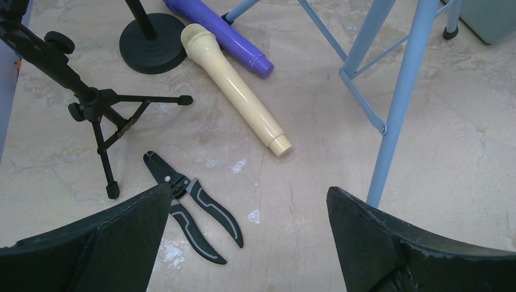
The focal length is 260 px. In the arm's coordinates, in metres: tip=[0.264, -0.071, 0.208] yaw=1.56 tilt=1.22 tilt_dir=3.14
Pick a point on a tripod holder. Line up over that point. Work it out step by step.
Tripod holder: pixel (40, 52)
Going straight down, the gripper lands at: (257, 224)
Offset right in the image ≈ -0.173 m
Offset up in the image ≈ 0.117 m
Image right, in the arm's axes = (cos(yaw), sin(yaw)) = (cos(1.56), sin(1.56)) = (0.011, 1.000)
Image up, in the arm's axes = (-sin(yaw), cos(yaw)) = (-1.000, 0.011)
Move = offset right × image right + offset up × image up = -0.173 × (0.011, 1.000) + 0.117 × (-1.000, 0.011) = (-0.119, -0.172) m
New position = tip + move = (0.264, -0.071) + (-0.119, -0.172) = (0.145, -0.243) m
Distance to move = √((-0.119)² + (-0.172)²) = 0.209 m
Lined up to begin with (within 0.02 m)? 0.209 ≥ 0.02, so no
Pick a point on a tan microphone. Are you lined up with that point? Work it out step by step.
Tan microphone: pixel (198, 39)
Going straight down, the gripper lands at: (257, 224)
Offset right in the image ≈ -0.086 m
Offset up in the image ≈ 0.247 m
Image right, in the arm's axes = (cos(yaw), sin(yaw)) = (cos(1.56), sin(1.56)) = (0.011, 1.000)
Image up, in the arm's axes = (-sin(yaw), cos(yaw)) = (-1.000, 0.011)
Move = offset right × image right + offset up × image up = -0.086 × (0.011, 1.000) + 0.247 × (-1.000, 0.011) = (-0.248, -0.083) m
New position = tip + move = (0.264, -0.071) + (-0.248, -0.083) = (0.016, -0.154) m
Distance to move = √((-0.248)² + (-0.083)²) = 0.262 m
Lined up (within 0.02 m)? 0.262 ≥ 0.02, so no
